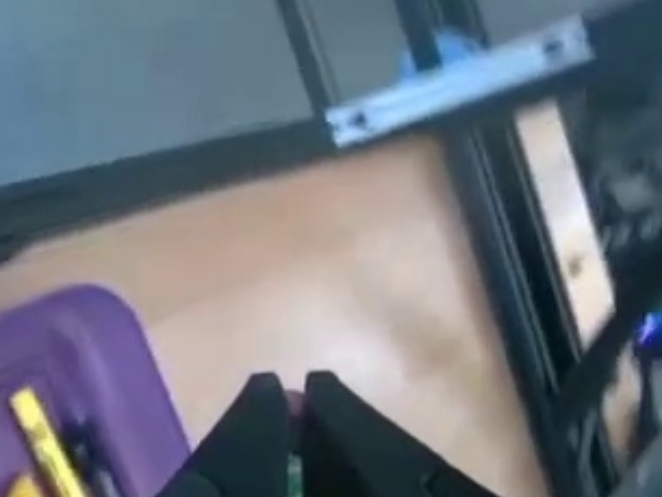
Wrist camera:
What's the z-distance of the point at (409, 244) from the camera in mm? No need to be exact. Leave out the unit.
444
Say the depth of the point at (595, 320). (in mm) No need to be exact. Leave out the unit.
544
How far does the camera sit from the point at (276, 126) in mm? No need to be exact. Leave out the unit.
382
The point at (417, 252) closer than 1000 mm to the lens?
Yes.
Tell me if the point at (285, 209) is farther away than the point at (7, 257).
Yes.
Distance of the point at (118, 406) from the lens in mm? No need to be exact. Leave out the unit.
264
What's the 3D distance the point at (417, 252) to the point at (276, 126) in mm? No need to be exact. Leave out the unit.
126
